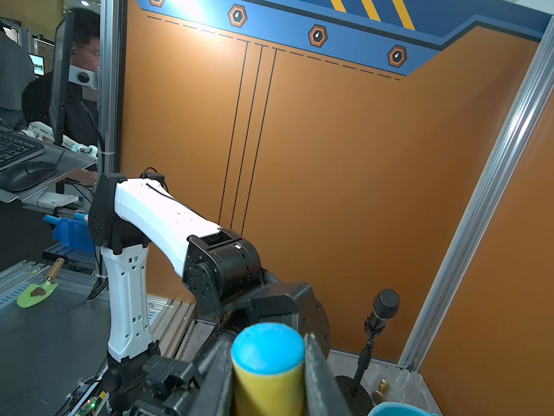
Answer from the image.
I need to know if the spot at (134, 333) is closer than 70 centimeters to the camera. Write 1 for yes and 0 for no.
1
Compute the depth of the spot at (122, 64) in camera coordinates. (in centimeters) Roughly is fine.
64
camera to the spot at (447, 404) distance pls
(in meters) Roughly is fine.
0.69
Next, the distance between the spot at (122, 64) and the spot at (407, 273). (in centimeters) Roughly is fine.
95
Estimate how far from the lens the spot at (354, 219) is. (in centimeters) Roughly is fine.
73
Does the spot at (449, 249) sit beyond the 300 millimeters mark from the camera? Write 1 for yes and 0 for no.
1
